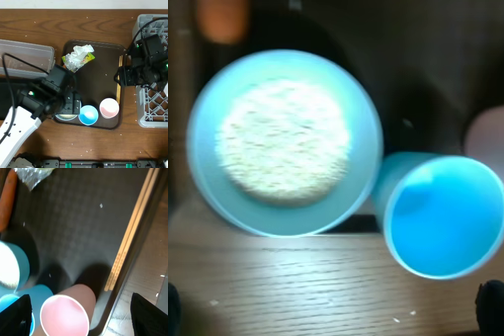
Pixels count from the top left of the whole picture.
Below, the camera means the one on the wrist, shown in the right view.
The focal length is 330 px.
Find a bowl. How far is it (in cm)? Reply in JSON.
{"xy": [284, 143], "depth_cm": 24.3}
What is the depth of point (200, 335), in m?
0.289
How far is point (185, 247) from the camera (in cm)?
26.7
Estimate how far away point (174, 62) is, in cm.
23.2
